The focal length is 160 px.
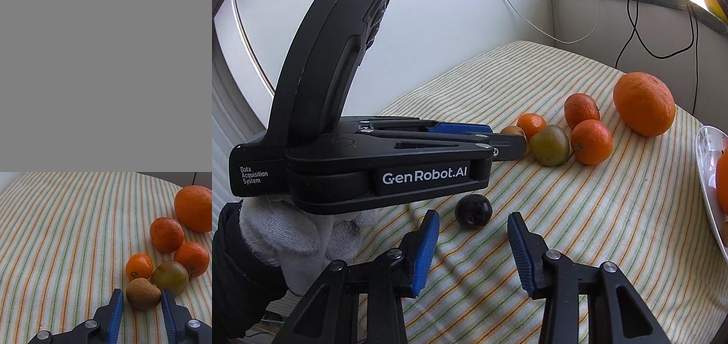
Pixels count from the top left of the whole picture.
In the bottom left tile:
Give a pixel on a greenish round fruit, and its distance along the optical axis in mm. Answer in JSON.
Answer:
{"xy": [169, 277], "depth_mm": 122}

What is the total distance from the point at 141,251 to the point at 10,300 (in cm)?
13.2

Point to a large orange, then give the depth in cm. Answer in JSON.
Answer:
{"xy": [199, 209], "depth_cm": 15.8}

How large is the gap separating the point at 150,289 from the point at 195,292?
2.43 inches

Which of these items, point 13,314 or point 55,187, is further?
point 55,187

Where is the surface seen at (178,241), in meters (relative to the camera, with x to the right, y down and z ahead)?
(0.071, -0.016, 0.146)

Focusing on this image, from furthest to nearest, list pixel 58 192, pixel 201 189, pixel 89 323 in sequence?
pixel 58 192
pixel 201 189
pixel 89 323

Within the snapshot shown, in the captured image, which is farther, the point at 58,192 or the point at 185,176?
the point at 185,176

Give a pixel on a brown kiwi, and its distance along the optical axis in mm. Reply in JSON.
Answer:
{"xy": [143, 293], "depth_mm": 111}

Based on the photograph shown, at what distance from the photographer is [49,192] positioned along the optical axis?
0.20m

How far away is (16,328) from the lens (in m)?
0.10

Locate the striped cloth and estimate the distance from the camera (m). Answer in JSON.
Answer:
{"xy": [41, 235], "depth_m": 0.156}

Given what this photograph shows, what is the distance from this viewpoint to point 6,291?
11.6 cm

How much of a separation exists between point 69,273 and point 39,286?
28mm

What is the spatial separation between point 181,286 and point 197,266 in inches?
1.08

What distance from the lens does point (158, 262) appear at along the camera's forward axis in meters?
0.16

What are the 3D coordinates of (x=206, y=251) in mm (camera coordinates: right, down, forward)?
(97, -6, 135)

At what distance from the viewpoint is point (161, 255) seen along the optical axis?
16.1cm

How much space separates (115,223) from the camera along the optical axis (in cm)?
18.0

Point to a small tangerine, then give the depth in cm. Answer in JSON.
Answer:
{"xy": [139, 266], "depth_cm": 12.9}

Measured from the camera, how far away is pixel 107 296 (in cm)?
12.7

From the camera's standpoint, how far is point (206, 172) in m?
0.38
